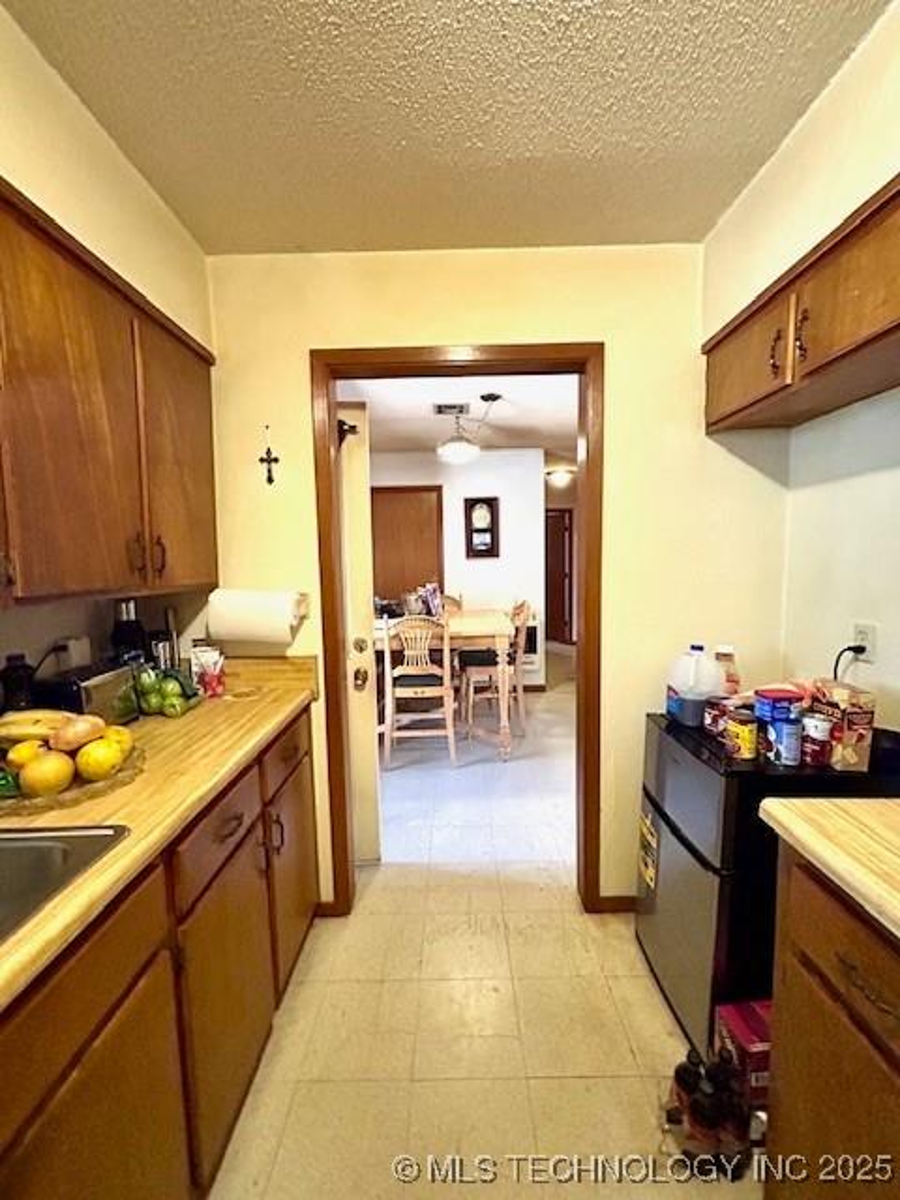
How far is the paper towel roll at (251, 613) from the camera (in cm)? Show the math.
Opposite edges: (206, 610), (308, 614)
Physical size ≈ 34.0 cm
Apparent size = √((308 - 206)² + (614 - 610)²) = 102 px
Focal length ≈ 580 px
Distance from the camera = focal length · physical size / apparent size = 580 · 34.0 / 102 = 193.3 cm
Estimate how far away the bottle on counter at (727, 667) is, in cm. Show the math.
Opposite edges: (722, 644), (734, 695)
Physical size ≈ 15.8 cm
Apparent size = √((734 - 722)² + (695 - 644)²) = 52 px
Distance from the camera = focal length · physical size / apparent size = 580 · 15.8 / 52 = 176.2 cm
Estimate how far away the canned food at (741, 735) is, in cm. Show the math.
Opposite edges: (741, 709), (741, 761)
Physical size ≈ 13.0 cm
Apparent size = 761 - 709 = 52 px
Distance from the camera = focal length · physical size / apparent size = 580 · 13.0 / 52 = 145.0 cm
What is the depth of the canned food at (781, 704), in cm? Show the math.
Opposite edges: (753, 704), (803, 704)
Physical size ≈ 12.2 cm
Apparent size = 803 - 753 = 50 px
Distance from the camera = focal length · physical size / apparent size = 580 · 12.2 / 50 = 141.5 cm
